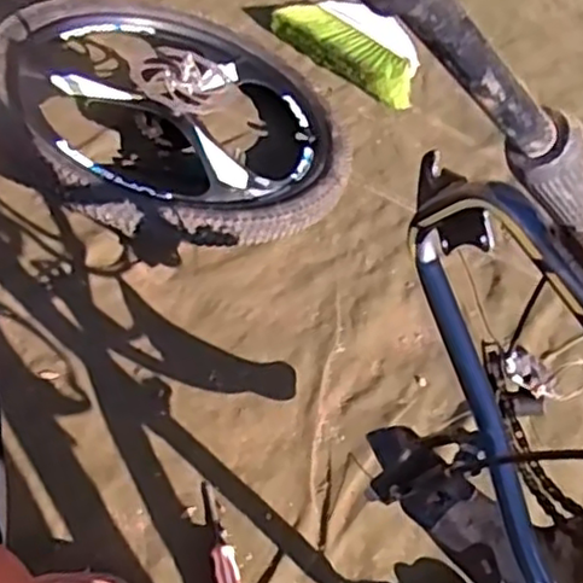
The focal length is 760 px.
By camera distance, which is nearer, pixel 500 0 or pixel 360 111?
pixel 360 111

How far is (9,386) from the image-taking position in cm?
91.9

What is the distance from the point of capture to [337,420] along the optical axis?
925mm

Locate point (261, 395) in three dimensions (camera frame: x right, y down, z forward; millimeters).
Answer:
(-38, 130, 940)

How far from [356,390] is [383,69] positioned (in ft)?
1.898

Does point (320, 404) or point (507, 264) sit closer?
point (320, 404)

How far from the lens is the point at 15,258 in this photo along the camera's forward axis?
40.97 inches

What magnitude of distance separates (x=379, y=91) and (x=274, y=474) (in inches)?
26.82

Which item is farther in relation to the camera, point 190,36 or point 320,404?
point 190,36

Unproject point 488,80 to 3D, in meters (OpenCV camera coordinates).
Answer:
(0.049, -0.053, 0.196)

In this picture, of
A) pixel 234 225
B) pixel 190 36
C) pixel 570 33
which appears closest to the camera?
pixel 234 225

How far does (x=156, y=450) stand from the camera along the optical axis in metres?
0.891

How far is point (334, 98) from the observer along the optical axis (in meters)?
1.257

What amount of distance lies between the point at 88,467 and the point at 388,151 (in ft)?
2.195

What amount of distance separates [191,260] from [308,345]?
20.6 cm

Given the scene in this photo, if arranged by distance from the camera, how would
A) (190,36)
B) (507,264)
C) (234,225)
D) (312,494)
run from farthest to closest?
(190,36)
(507,264)
(234,225)
(312,494)

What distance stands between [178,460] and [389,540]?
260 millimetres

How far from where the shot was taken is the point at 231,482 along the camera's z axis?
2.842 feet

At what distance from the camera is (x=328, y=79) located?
1.278 m

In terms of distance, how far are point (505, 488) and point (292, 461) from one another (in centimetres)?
42.9

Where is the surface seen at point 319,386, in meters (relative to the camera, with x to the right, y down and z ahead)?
(0.035, 0.121, 0.951)

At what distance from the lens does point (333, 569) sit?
2.669 ft

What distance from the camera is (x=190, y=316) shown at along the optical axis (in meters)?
1.004
